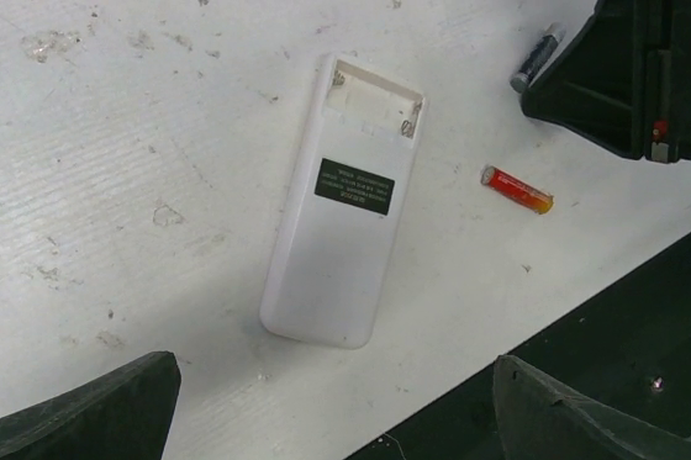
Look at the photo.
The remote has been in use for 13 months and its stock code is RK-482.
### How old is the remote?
I can't tell its age from the photo.

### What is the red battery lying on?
A scuffed white surface.

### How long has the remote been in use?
13 months.

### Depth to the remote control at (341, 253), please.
24.6 centimetres

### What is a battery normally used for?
It supplies electrical power to a device.

